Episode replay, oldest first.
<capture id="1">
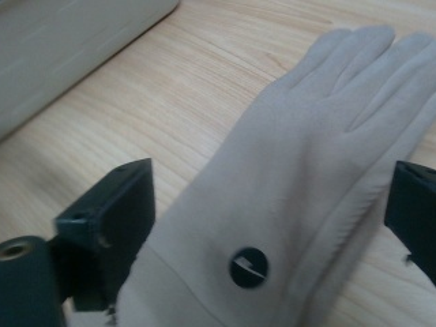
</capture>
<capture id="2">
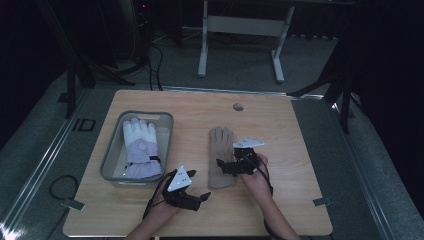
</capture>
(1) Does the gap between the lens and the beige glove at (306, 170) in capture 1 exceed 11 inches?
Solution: no
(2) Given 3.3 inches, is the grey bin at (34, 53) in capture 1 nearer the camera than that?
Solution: no
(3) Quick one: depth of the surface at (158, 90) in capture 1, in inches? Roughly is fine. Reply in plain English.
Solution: Seen from the camera, the surface at (158, 90) in capture 1 lies at a depth of 9 inches.
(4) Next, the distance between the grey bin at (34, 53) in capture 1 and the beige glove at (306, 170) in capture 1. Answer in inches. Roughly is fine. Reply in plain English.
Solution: Going straight from the grey bin at (34, 53) in capture 1 to the beige glove at (306, 170) in capture 1 covers 8 inches.
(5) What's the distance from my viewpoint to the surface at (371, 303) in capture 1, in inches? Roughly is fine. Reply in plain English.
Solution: The camera's distance to the surface at (371, 303) in capture 1 comes out to 5 inches.
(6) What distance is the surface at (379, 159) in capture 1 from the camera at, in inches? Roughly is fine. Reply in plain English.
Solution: The surface at (379, 159) in capture 1 lies at roughly 5 inches from the camera.
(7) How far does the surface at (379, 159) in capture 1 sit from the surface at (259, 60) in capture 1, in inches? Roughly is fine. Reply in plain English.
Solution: Straight-line distance, the surface at (259, 60) in capture 1 to the surface at (379, 159) in capture 1: 5 inches.
